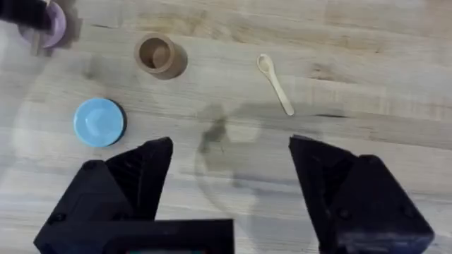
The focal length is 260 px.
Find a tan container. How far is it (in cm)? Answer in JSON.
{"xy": [157, 53], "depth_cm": 41.0}
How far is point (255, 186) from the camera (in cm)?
42.9
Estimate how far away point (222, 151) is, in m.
0.428
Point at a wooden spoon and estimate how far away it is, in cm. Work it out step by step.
Pixel: (275, 84)
Opposite edges: (260, 54), (290, 115)
Size in pixels = √((290 - 260)² + (115 - 54)²) = 68 px
Physical size ≈ 11.3 cm
Depth = focal length · physical size / size in pixels = 260 · 11.3 / 68 = 43.2 cm
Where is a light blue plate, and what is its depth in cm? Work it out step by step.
Pixel: (99, 122)
Opposite edges: (73, 122), (126, 122)
Size in pixels = 126 - 73 = 53 px
Physical size ≈ 8.3 cm
Depth = focal length · physical size / size in pixels = 260 · 8.3 / 53 = 40.7 cm
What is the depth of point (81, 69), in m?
0.421
